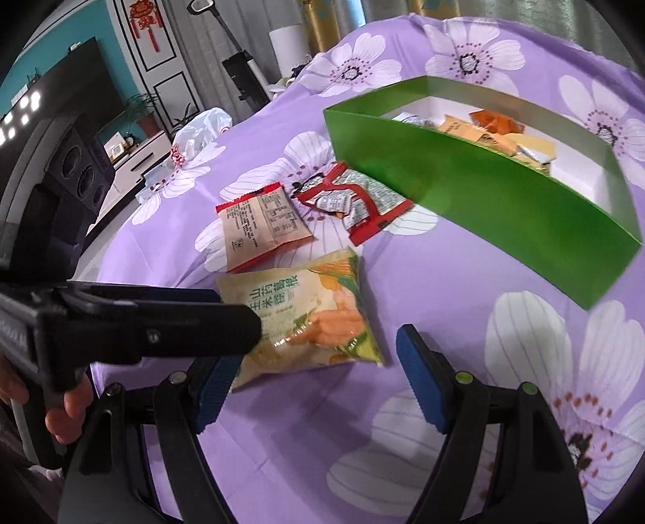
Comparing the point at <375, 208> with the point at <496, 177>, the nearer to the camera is the point at <496, 177>.
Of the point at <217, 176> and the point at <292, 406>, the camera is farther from the point at <217, 176>.
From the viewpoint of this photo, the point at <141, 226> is 28.3cm away.
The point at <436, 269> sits 15.3cm from the camera.
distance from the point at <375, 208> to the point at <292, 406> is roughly 15.3cm
